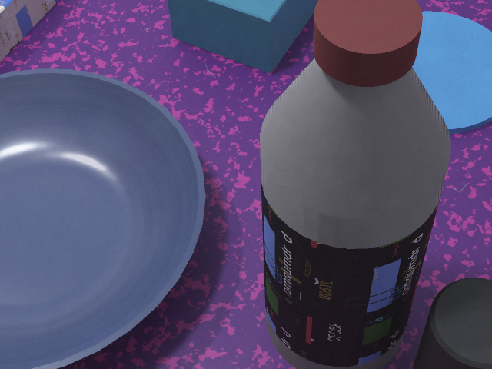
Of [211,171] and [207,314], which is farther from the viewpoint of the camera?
[211,171]

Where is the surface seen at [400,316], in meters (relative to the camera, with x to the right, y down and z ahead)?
(0.061, 0.052, 0.331)

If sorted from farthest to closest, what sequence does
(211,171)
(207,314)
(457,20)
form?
(457,20), (211,171), (207,314)

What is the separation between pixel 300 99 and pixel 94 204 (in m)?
0.19

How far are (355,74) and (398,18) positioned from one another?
0.02 metres

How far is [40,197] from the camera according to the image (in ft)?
1.38

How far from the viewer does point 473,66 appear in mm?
461

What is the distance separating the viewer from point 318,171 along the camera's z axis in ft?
0.84

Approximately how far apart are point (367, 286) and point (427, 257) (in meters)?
0.11

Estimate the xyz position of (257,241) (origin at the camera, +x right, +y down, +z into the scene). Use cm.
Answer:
(0.6, 2.7, 40.4)

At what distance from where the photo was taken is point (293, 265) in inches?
11.73

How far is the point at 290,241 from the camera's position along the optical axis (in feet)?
0.94

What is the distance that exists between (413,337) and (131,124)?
0.17m

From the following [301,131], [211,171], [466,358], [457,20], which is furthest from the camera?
[457,20]

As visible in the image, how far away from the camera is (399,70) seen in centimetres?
23.4

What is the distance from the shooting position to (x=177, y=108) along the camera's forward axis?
456mm

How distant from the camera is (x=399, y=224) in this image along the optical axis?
268 mm

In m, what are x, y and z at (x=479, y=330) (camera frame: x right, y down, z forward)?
(0.081, 0.050, 0.291)

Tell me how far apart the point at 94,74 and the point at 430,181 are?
22.3 centimetres

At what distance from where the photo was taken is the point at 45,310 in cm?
38.2

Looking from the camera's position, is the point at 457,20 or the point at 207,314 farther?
the point at 457,20

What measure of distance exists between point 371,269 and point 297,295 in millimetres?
37

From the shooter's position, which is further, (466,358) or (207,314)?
(207,314)
